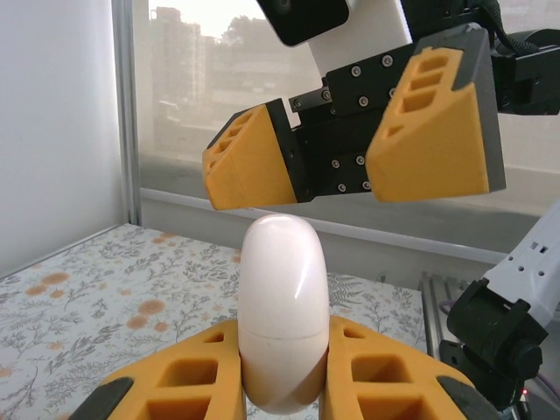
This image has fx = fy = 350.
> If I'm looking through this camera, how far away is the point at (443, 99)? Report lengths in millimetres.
About 100 millimeters.
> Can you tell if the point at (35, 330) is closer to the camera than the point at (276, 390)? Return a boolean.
False
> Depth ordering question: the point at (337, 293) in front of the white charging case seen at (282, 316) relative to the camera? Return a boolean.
False
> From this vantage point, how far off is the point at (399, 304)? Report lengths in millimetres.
About 622 millimeters.
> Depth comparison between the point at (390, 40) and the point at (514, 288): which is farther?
The point at (514, 288).
